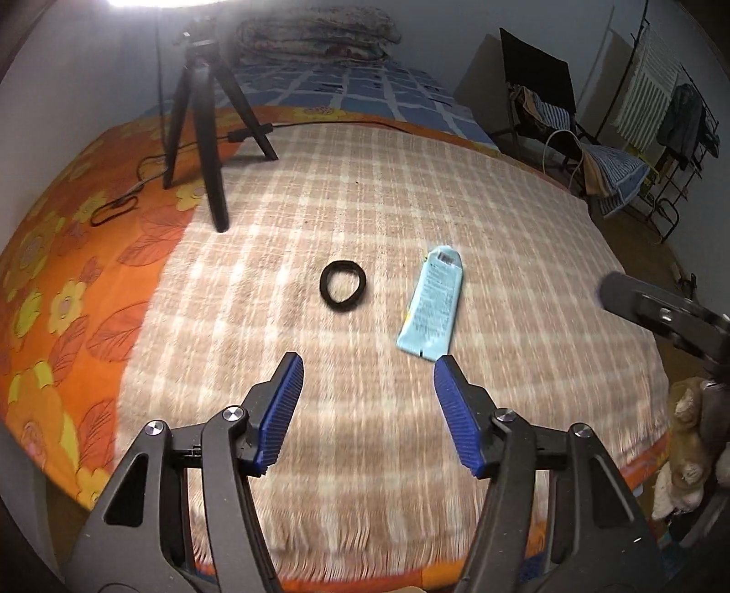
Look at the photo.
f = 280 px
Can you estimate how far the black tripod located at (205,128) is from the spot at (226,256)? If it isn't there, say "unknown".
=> 4.6 inches
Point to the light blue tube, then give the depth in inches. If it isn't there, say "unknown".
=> (433,308), 8.3 inches
